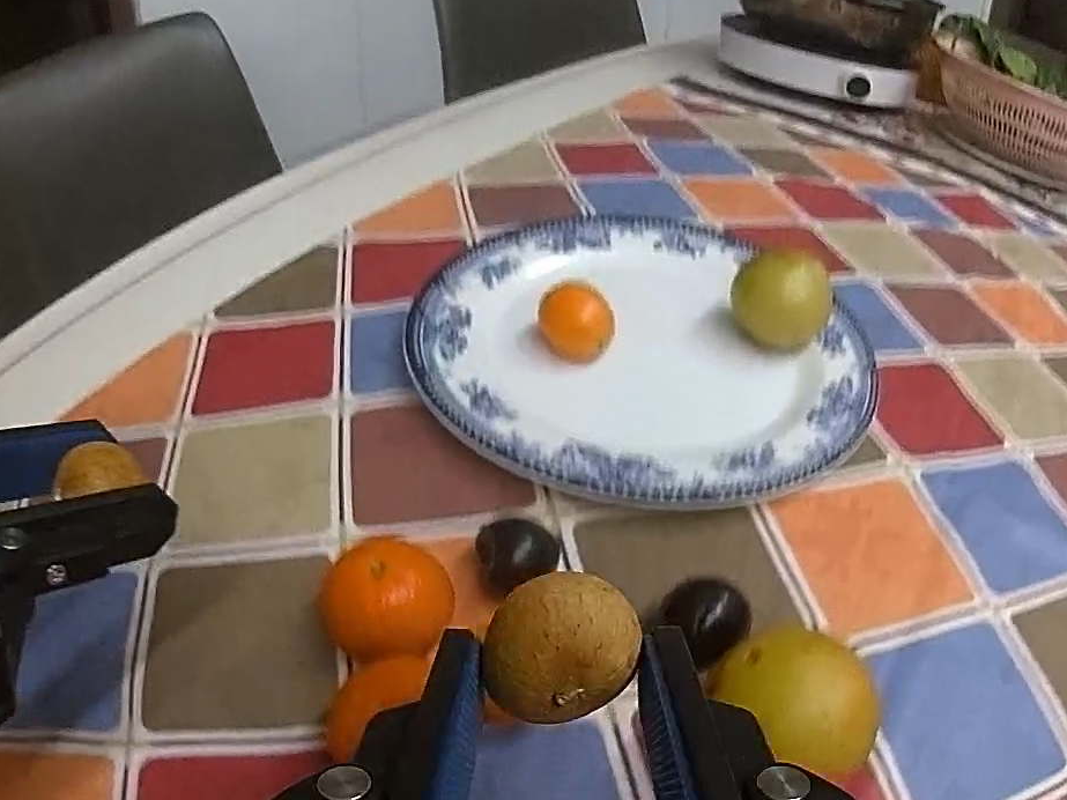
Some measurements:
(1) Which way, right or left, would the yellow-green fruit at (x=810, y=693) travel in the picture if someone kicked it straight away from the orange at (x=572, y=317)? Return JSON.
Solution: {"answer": "right"}
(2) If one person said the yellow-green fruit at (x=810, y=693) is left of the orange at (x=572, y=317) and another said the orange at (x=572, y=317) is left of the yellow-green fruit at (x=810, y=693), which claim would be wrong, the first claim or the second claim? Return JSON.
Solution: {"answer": "the first claim"}
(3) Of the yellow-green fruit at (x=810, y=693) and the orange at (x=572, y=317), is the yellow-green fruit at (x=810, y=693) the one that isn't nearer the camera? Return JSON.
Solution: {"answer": "no"}
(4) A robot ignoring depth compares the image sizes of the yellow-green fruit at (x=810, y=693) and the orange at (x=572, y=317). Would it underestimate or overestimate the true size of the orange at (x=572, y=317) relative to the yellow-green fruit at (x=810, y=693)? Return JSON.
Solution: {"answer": "underestimate"}
